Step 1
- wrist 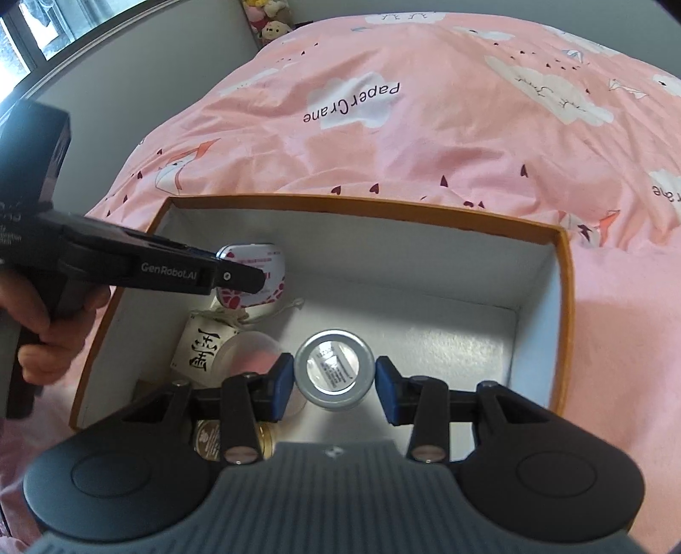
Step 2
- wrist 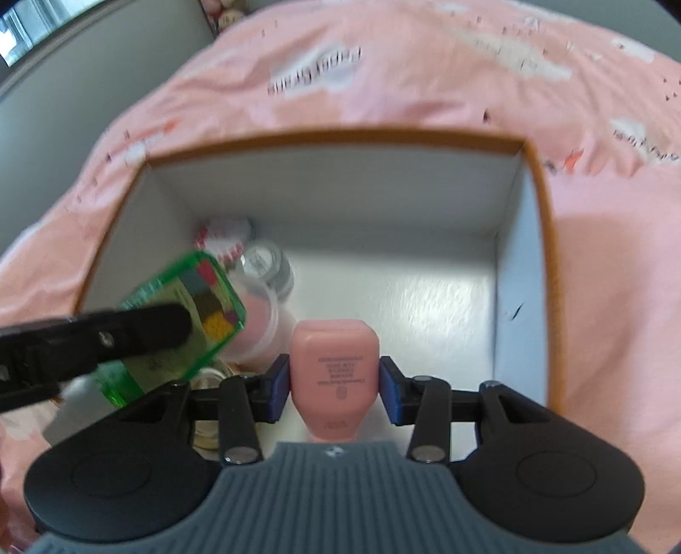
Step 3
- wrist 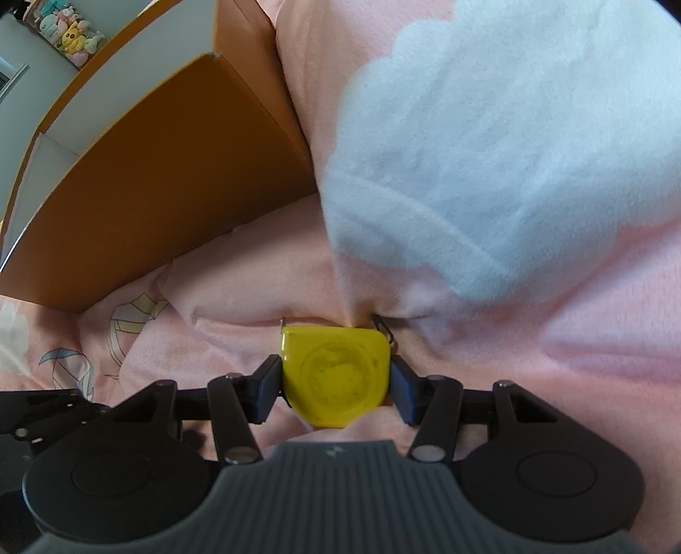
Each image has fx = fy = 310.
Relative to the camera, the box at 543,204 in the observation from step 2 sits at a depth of 138 millimeters.
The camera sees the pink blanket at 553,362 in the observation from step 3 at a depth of 105 millimeters.
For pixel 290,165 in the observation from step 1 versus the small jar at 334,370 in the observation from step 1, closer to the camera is the small jar at 334,370 in the observation from step 1.
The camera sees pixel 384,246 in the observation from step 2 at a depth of 270 millimeters.
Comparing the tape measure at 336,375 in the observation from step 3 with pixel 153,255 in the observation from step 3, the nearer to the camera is the tape measure at 336,375 in the observation from step 3.
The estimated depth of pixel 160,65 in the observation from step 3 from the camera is 239 millimeters.
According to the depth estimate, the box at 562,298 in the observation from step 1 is 134 millimeters from the camera.
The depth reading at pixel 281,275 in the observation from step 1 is 253 millimeters.
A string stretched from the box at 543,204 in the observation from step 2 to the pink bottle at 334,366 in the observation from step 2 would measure 134 millimeters.
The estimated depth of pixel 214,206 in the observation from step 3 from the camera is 182 millimeters.
